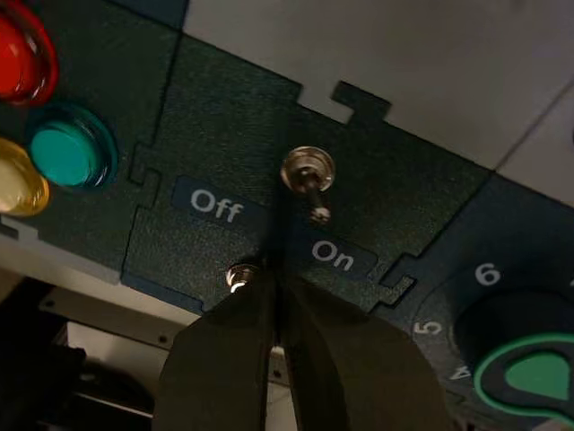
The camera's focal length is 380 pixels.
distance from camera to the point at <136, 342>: 43.2 cm
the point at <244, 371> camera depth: 7.1 cm
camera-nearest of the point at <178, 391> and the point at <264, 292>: the point at <178, 391>
